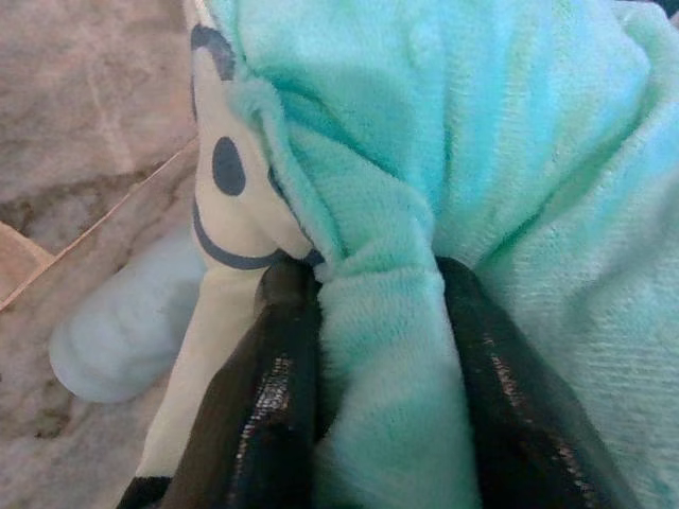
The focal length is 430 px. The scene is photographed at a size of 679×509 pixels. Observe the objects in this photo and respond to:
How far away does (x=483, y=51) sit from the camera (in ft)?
0.264

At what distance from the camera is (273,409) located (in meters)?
0.057

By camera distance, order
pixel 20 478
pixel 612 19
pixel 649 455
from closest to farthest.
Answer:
1. pixel 649 455
2. pixel 612 19
3. pixel 20 478

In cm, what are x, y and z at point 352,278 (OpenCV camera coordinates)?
(0.2, 0.4, 7.3)

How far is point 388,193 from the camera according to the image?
0.076 m

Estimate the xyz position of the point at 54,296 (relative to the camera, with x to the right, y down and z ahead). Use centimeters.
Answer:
(-24.6, 3.3, 37.0)

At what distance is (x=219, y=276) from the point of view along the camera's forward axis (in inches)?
4.28

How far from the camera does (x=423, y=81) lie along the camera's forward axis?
78 mm

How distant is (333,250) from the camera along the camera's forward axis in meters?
0.076

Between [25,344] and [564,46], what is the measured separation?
0.412 metres

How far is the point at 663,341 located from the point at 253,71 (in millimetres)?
82

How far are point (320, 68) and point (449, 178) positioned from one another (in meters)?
0.033

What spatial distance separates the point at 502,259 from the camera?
0.088 meters

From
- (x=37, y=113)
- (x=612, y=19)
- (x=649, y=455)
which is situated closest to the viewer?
(x=649, y=455)

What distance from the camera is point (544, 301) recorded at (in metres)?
0.081

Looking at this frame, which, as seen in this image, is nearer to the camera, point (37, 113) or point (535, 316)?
point (535, 316)

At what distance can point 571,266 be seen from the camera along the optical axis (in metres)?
0.082

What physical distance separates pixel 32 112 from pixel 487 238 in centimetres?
50.9

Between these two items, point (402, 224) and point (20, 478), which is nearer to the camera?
point (402, 224)

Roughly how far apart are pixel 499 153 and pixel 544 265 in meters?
0.024

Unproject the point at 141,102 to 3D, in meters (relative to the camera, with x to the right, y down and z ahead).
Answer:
(-0.246, -0.193, 0.531)

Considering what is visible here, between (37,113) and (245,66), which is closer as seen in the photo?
(245,66)

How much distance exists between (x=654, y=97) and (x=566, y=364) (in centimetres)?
6.2
